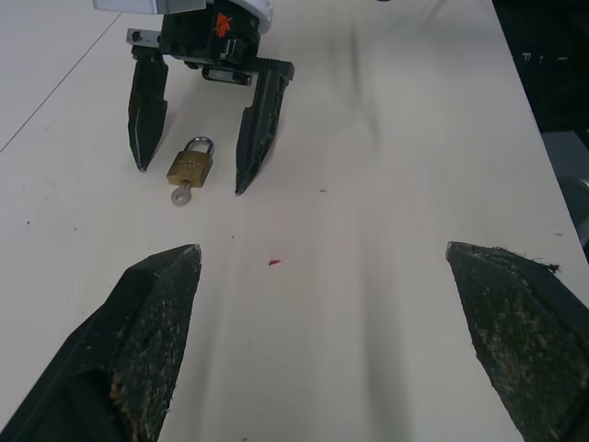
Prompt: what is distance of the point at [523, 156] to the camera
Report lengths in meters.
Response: 0.231 m

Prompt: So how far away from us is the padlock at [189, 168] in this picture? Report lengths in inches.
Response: 9.1 in

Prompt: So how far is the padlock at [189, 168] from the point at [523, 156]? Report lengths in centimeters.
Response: 21.4 cm

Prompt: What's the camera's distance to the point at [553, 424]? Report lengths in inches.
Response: 2.5 in

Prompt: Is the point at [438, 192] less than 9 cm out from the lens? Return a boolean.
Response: False

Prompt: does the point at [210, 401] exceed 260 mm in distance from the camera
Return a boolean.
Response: False

